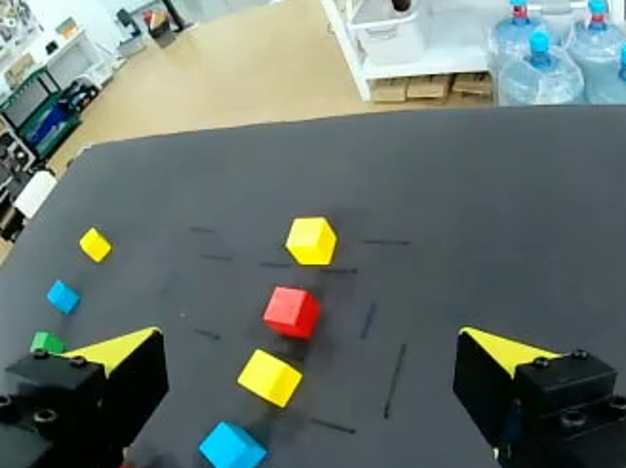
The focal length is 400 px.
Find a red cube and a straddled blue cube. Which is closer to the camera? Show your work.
Red cube: at (293, 311), depth ≈ 29.7 cm
Straddled blue cube: at (229, 446), depth ≈ 23.5 cm
Comparison: 23.5 < 29.7
Answer: straddled blue cube
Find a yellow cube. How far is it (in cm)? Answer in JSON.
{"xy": [267, 377], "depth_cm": 26.6}
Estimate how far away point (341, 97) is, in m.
1.998
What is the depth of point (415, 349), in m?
0.271
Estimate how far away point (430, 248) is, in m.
0.325
